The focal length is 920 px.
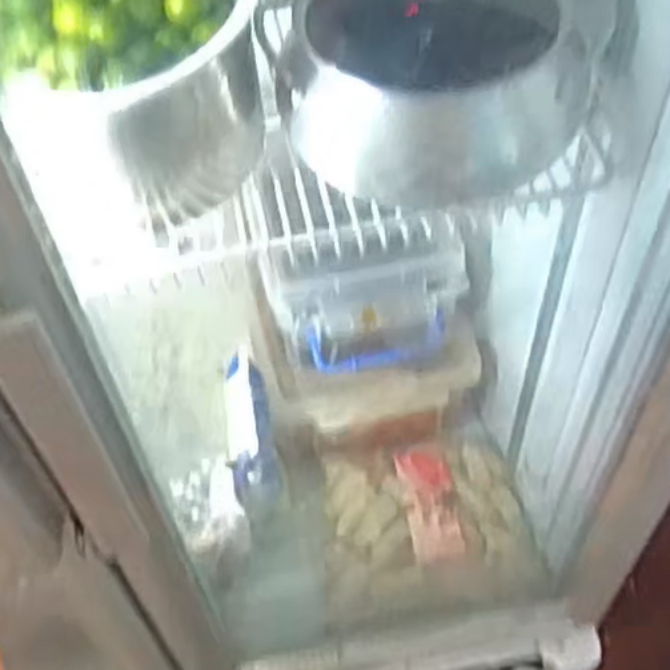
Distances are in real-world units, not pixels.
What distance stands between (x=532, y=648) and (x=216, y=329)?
0.58 meters

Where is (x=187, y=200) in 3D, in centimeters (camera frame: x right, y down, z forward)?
(-10.0, -9.1, 61.7)

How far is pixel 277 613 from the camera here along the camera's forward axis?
1.09m

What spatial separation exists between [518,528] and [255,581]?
1.018ft

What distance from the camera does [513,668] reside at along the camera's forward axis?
3.661ft

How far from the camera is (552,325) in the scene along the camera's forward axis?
2.819ft

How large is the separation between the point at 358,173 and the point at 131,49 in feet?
0.55

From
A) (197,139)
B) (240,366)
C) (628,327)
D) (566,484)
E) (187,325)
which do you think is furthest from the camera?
(187,325)

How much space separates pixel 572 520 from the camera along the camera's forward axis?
97.6 centimetres

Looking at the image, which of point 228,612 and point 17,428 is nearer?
point 17,428

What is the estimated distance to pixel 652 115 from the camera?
0.58 meters

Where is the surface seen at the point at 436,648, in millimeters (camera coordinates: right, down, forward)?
(113, 354, 1100)

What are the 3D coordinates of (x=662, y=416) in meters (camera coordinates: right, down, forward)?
(0.242, 0.059, 0.714)

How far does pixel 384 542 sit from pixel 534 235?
391 millimetres

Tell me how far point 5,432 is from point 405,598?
0.70 m

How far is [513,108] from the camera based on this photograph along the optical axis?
58.5 centimetres

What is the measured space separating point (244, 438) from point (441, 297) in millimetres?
263

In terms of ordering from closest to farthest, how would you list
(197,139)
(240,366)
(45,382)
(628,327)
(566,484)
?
1. (45,382)
2. (197,139)
3. (628,327)
4. (566,484)
5. (240,366)

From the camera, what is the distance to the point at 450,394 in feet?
3.63

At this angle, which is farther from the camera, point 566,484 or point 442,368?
point 442,368

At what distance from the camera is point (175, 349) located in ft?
4.28

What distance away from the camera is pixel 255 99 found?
60.8cm

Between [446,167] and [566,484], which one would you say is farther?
[566,484]
